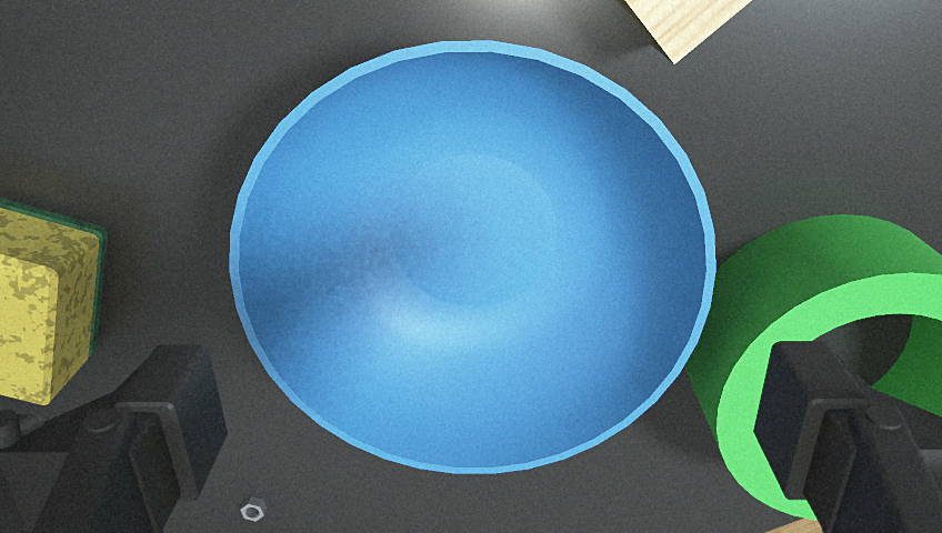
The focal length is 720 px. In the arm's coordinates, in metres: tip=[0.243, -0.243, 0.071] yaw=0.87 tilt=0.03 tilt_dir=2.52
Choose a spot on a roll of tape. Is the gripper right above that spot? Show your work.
Roll of tape: at (804, 303)
Where the gripper would land: (486, 149)
Offset right in the picture ≈ 0.101 m
Offset up in the picture ≈ -0.038 m
Picture right, in the arm's axes = (cos(yaw), sin(yaw)) = (cos(0.87), sin(0.87)) = (0.645, 0.764)
Picture up, in the arm's axes = (-sin(yaw), cos(yaw)) = (-0.764, 0.645)
Move = offset right × picture right + offset up × picture up = 0.101 × (0.645, 0.764) + (-0.038) × (-0.764, 0.645) = (0.094, 0.053) m
Target = tip + move = (0.243, -0.243) + (0.094, 0.053) = (0.337, -0.190) m
Length of the move = √(0.094² + 0.053²) = 0.108 m
Lined up (within 0.02 m)? 0.108 ≥ 0.02, so no
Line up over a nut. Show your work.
Nut: at (253, 513)
Where the gripper would land: (486, 149)
Offset right in the picture ≈ -0.110 m
Offset up in the picture ≈ -0.177 m
Picture right, in the arm's axes = (cos(yaw), sin(yaw)) = (cos(0.87), sin(0.87)) = (0.645, 0.764)
Picture up, in the arm's axes = (-sin(yaw), cos(yaw)) = (-0.764, 0.645)
Move = offset right × picture right + offset up × picture up = -0.110 × (0.645, 0.764) + (-0.177) × (-0.764, 0.645) = (0.064, -0.198) m
Target = tip + move = (0.243, -0.243) + (0.064, -0.198) = (0.307, -0.441) m
Length of the move = √(0.064² + (-0.198)²) = 0.208 m
Lined up to begin with (within 0.02 m)? 0.208 ≥ 0.02, so no
